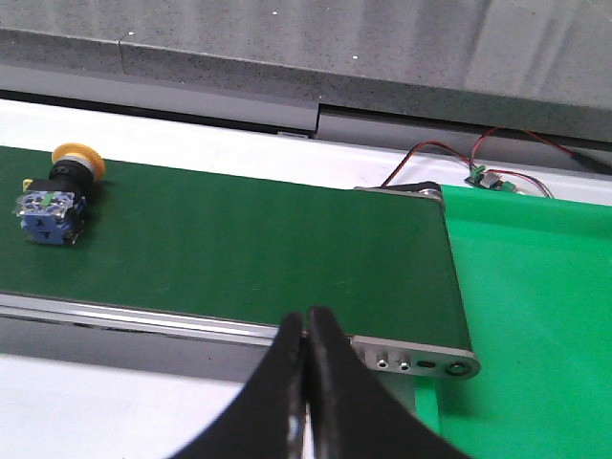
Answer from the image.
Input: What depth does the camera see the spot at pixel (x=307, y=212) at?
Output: 0.378 metres
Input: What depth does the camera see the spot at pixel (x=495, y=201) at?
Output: 0.473 metres
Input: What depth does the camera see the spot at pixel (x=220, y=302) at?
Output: 0.304 metres
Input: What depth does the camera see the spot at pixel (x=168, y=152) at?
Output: 0.535 metres
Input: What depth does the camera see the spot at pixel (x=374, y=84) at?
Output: 0.519 metres
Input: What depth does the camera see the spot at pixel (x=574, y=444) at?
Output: 0.320 metres
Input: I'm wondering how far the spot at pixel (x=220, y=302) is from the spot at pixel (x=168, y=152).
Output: 0.283 metres
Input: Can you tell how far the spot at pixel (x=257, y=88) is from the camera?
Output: 0.535 metres
